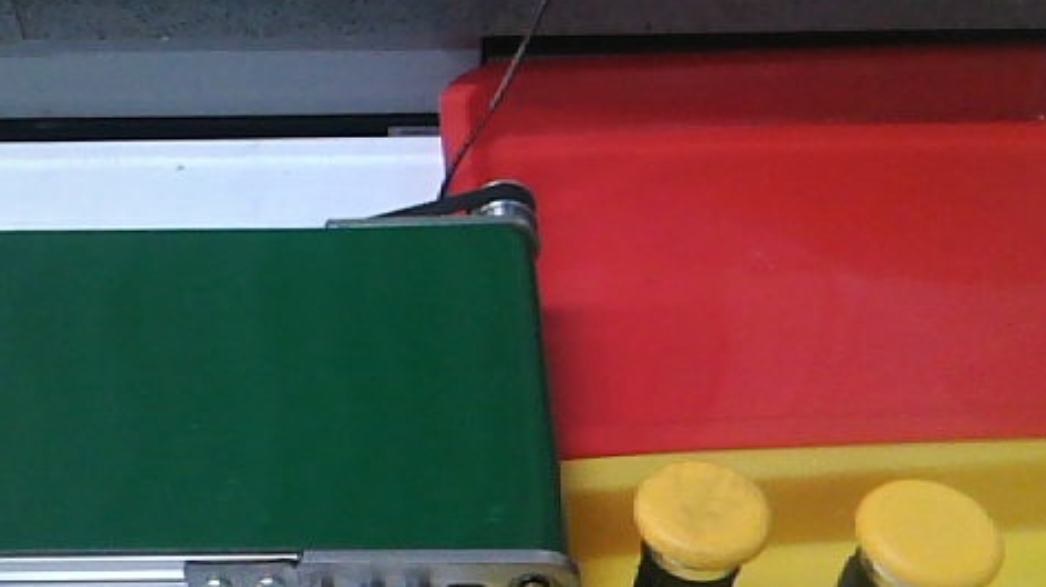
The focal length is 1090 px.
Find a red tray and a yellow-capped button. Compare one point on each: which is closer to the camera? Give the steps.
Red tray: pixel (809, 249), depth ≈ 49.5 cm
Yellow-capped button: pixel (701, 515), depth ≈ 30.8 cm
Depths: 30.8 < 49.5
Answer: yellow-capped button
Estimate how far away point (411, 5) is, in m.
0.505
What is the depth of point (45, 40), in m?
0.523
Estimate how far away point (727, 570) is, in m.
0.304
